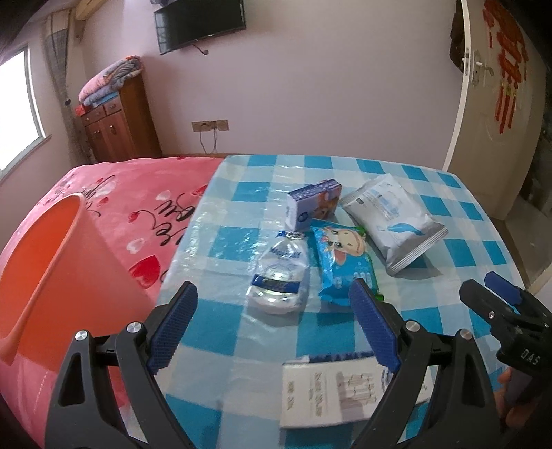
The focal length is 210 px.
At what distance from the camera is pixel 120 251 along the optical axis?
415 millimetres

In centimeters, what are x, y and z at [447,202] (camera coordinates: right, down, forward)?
(34.5, -4.5, 31.0)

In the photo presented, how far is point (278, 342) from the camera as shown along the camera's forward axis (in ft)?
0.571

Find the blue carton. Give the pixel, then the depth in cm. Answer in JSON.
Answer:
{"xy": [312, 204], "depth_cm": 24.8}

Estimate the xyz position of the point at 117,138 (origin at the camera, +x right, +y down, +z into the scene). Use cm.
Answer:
(-143.3, -80.4, 143.8)

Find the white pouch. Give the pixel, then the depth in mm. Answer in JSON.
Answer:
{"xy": [393, 225], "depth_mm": 230}

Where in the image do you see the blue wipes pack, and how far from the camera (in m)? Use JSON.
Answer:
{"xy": [345, 263], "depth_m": 0.203}

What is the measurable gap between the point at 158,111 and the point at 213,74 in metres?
0.669

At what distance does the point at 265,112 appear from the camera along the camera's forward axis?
1.318 metres

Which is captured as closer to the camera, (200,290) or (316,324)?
(316,324)

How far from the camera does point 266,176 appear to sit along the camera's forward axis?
37.1 cm

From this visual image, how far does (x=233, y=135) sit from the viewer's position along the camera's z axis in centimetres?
151.6

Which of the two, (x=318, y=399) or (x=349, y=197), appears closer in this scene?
(x=318, y=399)

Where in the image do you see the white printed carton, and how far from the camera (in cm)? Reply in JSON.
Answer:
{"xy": [340, 390], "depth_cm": 11.4}

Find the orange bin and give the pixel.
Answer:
[45,276]

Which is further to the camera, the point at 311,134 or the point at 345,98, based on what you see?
the point at 311,134

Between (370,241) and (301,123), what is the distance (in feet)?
4.193

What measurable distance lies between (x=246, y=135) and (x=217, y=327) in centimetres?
152.8

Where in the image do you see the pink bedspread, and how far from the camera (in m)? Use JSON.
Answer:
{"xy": [114, 193], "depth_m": 0.588}

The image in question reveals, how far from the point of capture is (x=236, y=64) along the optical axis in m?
1.101

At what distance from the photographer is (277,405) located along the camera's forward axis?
0.427 ft

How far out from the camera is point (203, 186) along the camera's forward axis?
1.825 feet

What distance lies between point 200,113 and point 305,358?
1.742 meters
